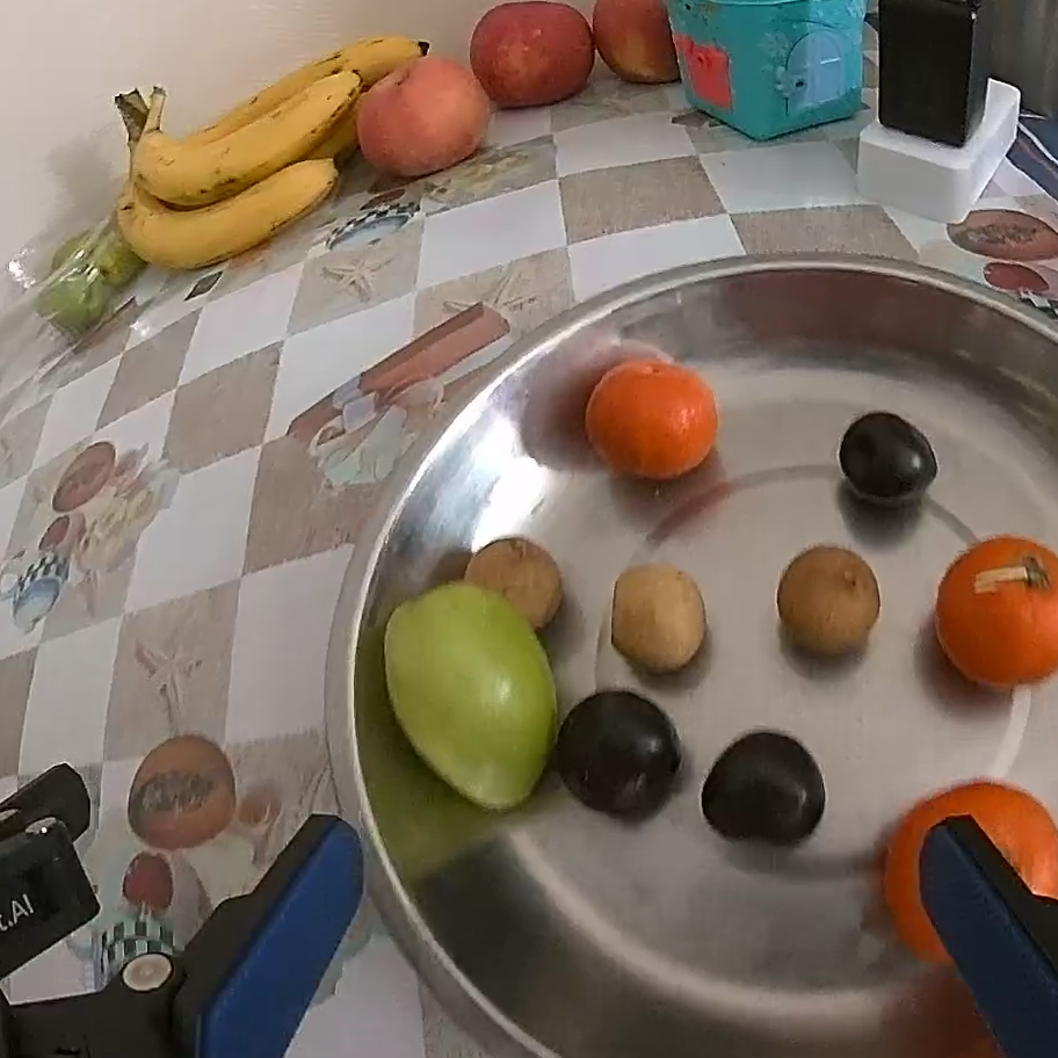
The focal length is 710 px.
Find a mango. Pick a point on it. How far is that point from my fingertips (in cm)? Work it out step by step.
Where the fingertips would meet: at (641, 821), depth ~ 12.9 cm
Mango: at (469, 708), depth ~ 14.9 cm
Ahead = object depth - fingertip depth = 14.9 - 12.9 = 2.0 cm
Right of the fingertips ~ -3.7 cm
Down from the fingertips ~ -1.9 cm
Distance = sqrt(ahead**2 + right**2 + down**2) = sqrt(2.0**2 + (-3.7)**2 + (-1.9)**2) = 4.6 cm
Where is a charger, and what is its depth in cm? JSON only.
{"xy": [934, 106], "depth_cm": 20.2}
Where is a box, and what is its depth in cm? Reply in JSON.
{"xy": [763, 43], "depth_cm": 22.7}
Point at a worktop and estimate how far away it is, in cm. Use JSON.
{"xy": [639, 234], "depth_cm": 25.6}
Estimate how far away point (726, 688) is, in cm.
17.8
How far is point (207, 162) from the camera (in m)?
0.28
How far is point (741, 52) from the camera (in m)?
0.23
